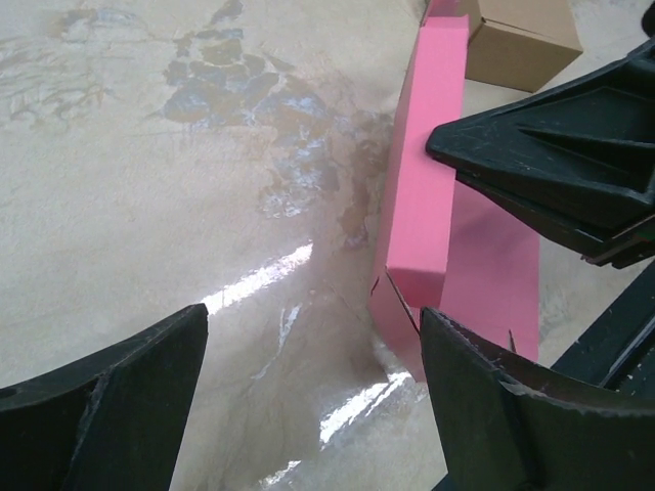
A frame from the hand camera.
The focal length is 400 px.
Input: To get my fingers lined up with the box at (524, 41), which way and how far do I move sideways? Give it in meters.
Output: Right: 0.151 m.
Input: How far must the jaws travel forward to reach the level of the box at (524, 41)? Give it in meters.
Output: 0.228 m.
